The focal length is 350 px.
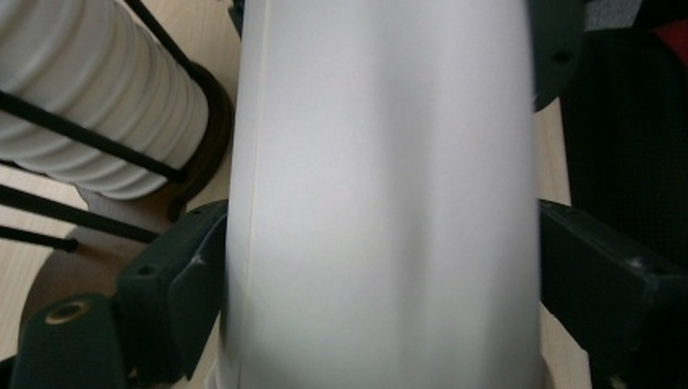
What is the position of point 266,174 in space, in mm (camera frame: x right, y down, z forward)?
(-16, -4, 73)

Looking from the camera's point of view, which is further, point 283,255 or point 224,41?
point 224,41

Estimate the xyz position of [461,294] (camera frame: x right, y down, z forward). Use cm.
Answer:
(2.1, 1.8, 6.4)

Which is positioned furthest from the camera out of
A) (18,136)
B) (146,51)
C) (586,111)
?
(586,111)

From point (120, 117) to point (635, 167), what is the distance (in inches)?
11.01

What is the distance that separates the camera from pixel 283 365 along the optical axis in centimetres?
6.8

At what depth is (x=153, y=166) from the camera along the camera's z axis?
177mm

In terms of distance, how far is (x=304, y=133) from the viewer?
7.0 cm

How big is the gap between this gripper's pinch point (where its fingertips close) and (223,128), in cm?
13.2

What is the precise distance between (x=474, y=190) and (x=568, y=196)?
13.2cm

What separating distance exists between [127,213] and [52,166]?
47 millimetres

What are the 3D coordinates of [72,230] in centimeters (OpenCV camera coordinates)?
(-15.8, 2.1, 20.3)

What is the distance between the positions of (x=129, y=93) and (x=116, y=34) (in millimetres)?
24

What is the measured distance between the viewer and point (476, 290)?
6.5 cm

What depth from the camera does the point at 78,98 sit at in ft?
0.447

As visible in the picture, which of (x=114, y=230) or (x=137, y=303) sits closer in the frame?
(x=137, y=303)

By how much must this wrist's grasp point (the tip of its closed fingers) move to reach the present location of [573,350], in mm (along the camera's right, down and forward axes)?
(84, 57, 30)

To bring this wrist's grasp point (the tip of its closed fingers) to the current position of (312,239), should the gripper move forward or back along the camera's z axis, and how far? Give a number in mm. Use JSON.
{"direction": "back", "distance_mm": 46}

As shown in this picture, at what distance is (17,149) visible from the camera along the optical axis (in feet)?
0.472

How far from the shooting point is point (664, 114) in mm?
214

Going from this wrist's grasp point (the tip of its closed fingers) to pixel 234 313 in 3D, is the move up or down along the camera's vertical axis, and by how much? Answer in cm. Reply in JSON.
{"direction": "down", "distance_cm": 1.8}

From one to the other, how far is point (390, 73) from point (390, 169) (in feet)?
0.059

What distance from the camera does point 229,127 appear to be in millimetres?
212

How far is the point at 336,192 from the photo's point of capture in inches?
2.65

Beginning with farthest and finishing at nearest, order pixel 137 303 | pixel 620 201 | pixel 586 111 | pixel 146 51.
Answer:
pixel 586 111 > pixel 620 201 > pixel 146 51 > pixel 137 303

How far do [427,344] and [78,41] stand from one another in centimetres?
15.7

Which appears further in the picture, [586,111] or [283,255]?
[586,111]
